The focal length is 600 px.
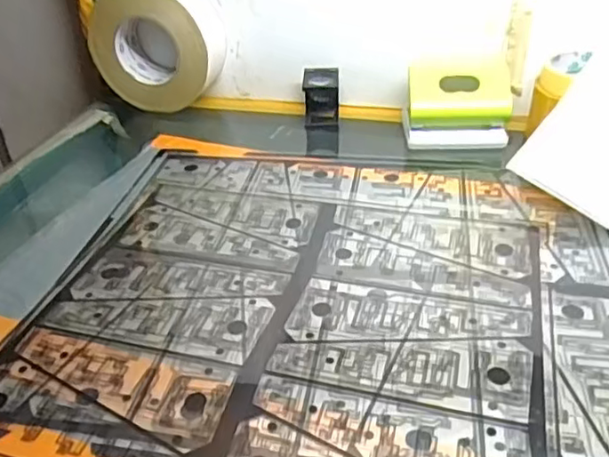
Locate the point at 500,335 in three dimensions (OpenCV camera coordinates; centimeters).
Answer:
(12.6, 6.9, 38.6)

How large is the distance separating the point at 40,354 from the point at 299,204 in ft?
0.798

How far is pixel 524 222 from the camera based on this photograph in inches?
19.22

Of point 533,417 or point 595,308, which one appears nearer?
point 533,417

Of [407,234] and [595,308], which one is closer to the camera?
[595,308]

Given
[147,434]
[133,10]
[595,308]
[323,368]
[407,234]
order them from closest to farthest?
[147,434], [323,368], [595,308], [407,234], [133,10]

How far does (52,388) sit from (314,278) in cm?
19.1

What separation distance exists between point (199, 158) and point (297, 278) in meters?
0.228

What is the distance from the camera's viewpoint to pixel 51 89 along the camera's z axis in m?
0.898

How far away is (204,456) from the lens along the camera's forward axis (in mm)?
314

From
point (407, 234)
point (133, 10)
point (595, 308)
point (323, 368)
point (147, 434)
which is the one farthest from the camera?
point (133, 10)

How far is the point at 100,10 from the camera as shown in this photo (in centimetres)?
67.7

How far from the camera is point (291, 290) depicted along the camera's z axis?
430mm

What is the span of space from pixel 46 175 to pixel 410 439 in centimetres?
51.1

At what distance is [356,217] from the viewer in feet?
1.660

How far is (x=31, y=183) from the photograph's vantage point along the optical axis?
0.637 meters

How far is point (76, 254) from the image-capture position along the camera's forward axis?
47.5cm

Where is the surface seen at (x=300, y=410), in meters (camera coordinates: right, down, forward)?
(-0.003, 0.104, 0.339)

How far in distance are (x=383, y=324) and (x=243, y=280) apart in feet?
0.362

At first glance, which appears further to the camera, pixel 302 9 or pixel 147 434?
pixel 302 9

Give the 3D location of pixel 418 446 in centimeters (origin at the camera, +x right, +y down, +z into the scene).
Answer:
(6.1, 11.7, 31.7)

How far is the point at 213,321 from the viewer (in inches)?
15.93

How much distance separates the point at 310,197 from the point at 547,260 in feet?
0.662
